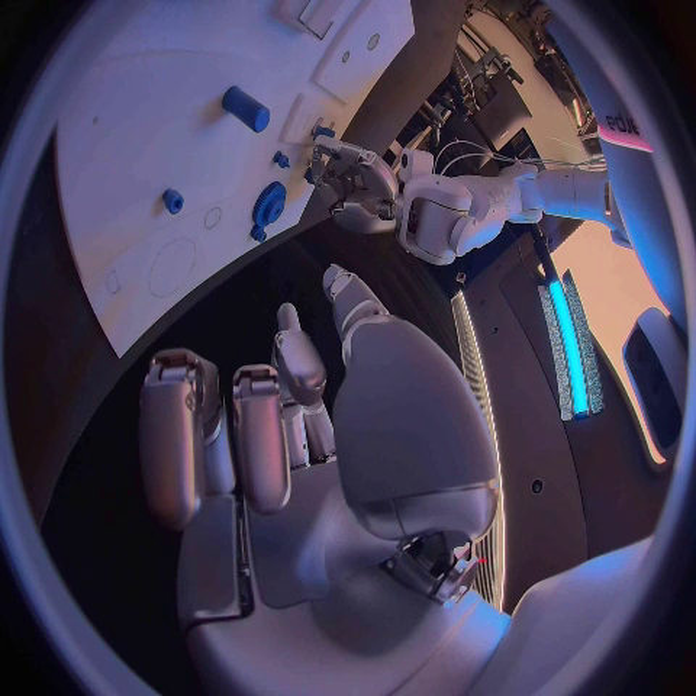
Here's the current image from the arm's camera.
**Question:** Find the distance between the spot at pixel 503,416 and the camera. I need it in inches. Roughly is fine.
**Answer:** about 44 in

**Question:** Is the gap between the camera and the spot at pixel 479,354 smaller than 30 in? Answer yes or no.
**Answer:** no

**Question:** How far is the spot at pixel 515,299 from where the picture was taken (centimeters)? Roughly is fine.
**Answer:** about 154 cm

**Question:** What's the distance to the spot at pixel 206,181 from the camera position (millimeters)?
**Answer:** about 130 mm

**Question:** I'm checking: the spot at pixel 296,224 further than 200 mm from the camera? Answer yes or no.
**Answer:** yes

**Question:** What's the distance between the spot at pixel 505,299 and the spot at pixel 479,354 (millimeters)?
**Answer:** about 648 mm

